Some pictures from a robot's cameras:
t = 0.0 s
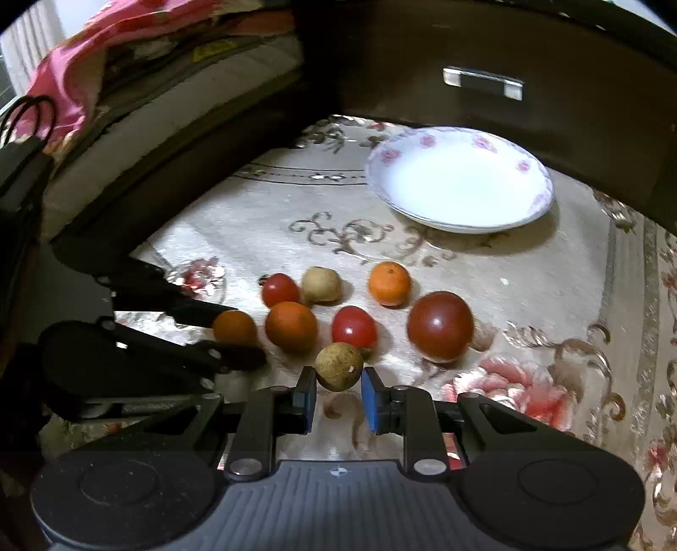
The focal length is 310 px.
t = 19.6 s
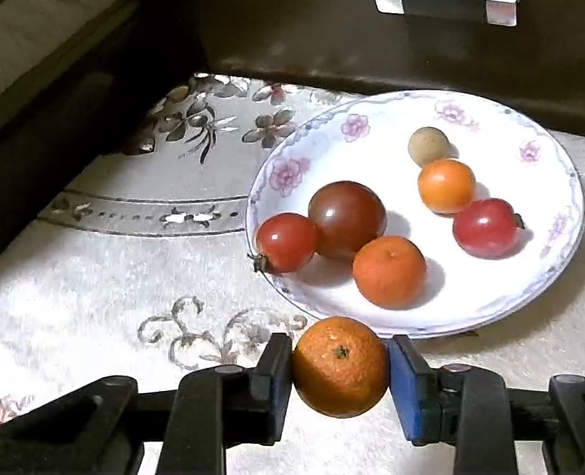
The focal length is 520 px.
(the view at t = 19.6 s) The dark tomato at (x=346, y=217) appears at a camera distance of 10 inches.
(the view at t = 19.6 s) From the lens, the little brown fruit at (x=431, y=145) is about 12 inches away.
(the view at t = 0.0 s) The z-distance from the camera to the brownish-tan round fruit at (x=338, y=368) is 5 inches.
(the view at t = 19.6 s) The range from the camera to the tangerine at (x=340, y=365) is 5 inches.
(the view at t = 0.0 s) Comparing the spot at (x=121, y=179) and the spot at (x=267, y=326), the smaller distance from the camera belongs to the spot at (x=267, y=326).
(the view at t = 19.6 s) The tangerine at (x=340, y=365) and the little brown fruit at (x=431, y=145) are 8 inches apart.
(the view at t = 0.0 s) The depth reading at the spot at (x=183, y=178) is 13 inches.
